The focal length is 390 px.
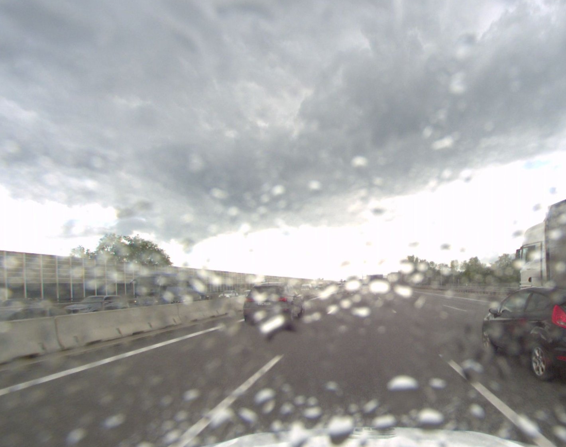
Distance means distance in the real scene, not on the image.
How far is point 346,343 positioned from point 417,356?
96.9 inches

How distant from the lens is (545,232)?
1225cm

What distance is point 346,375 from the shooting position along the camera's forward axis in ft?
20.0

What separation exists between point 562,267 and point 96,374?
1281 cm

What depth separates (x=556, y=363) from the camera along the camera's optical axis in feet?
15.3

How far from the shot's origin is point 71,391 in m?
6.10

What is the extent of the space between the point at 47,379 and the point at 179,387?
266 centimetres

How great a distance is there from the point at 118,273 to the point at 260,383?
56.7 meters

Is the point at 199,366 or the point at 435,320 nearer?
the point at 199,366

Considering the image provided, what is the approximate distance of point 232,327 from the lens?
44.6ft

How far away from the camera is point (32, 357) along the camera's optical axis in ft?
30.0

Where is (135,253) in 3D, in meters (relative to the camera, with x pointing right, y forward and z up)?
(-28.09, 83.92, -6.38)

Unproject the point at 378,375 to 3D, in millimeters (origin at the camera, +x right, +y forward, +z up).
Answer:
(1578, 5948, -2459)

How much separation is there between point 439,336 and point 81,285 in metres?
49.9

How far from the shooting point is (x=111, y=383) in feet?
20.9

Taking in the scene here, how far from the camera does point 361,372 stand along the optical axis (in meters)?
6.09

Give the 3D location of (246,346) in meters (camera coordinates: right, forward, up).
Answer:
(-0.84, 9.60, -3.02)

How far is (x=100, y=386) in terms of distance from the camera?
6.29 metres

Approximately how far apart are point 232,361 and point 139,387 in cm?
209

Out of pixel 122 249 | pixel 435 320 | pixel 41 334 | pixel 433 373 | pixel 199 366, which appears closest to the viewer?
pixel 433 373

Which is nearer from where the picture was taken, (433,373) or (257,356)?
(433,373)

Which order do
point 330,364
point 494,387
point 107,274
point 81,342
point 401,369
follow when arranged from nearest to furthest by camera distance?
point 494,387 → point 401,369 → point 330,364 → point 81,342 → point 107,274

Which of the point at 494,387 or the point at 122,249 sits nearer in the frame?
the point at 494,387
